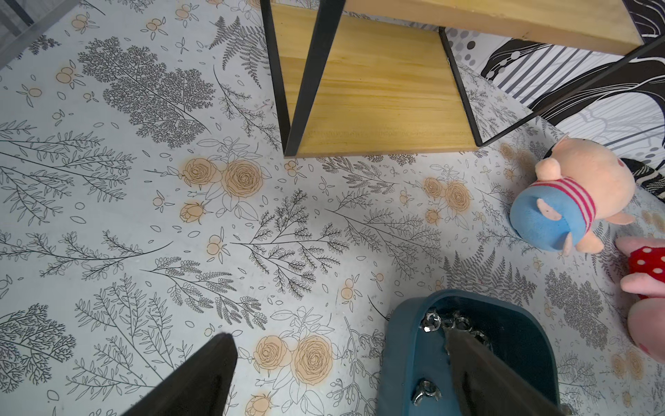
The forward distance from the fingertips along the gripper's pointing direction to the striped plush toy at column 583, row 189 is 22.3 cm.
Aligning the TCP with the striped plush toy at column 583, row 189 requires a shift to the right.
